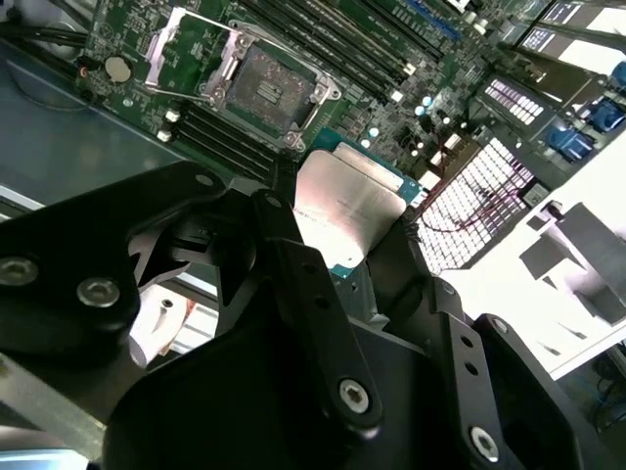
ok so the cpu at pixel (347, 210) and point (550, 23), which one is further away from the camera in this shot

point (550, 23)

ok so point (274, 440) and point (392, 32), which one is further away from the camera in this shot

point (392, 32)

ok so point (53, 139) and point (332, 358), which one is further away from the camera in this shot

point (53, 139)

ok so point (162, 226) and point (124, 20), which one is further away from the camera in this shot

point (124, 20)

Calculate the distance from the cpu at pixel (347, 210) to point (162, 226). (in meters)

0.075

